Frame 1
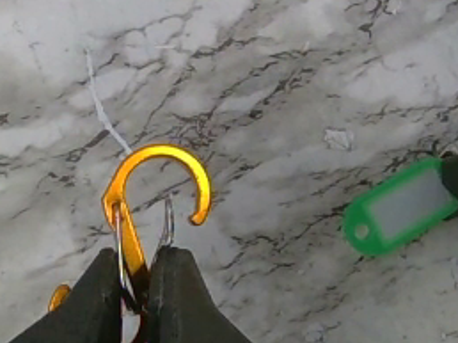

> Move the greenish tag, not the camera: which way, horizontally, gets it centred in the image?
Left.
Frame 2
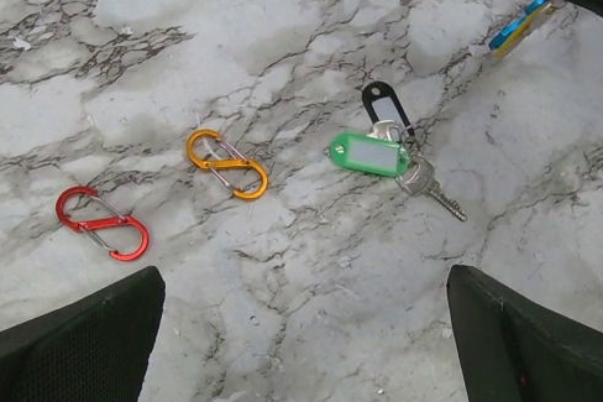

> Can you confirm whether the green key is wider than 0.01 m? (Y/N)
Y.
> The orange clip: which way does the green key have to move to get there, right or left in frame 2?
Left.
